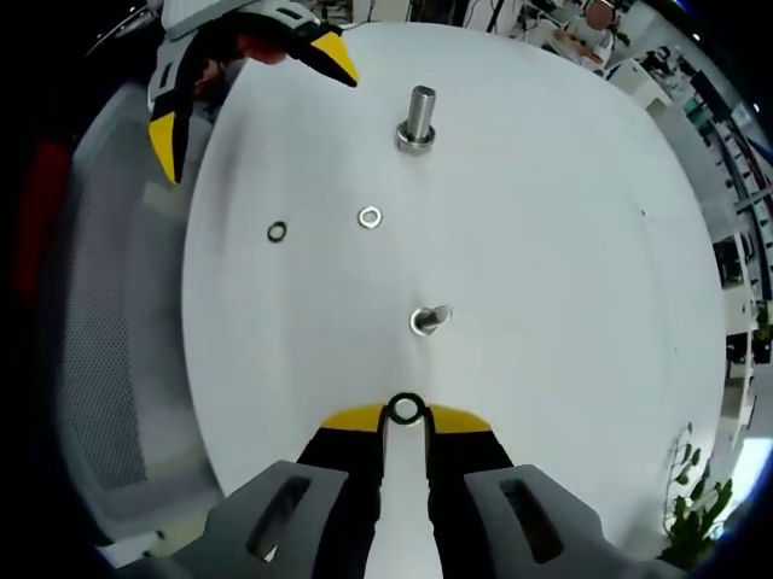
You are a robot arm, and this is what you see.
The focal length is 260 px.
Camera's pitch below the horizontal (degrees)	79
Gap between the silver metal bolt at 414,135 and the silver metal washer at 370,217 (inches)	2.7
